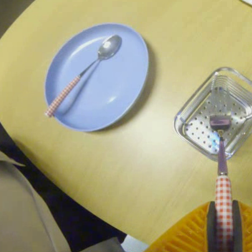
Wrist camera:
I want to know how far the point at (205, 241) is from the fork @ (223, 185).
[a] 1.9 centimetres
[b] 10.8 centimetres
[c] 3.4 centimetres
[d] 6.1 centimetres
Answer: d
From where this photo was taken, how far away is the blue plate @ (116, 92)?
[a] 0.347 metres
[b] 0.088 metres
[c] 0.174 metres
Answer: a
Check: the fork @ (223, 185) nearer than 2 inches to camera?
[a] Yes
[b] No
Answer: b
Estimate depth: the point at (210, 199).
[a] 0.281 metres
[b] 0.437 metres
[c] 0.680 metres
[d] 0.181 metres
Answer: a
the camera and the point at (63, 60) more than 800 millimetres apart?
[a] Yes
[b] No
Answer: b
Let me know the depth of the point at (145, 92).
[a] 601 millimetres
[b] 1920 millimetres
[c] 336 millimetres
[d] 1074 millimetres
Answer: c
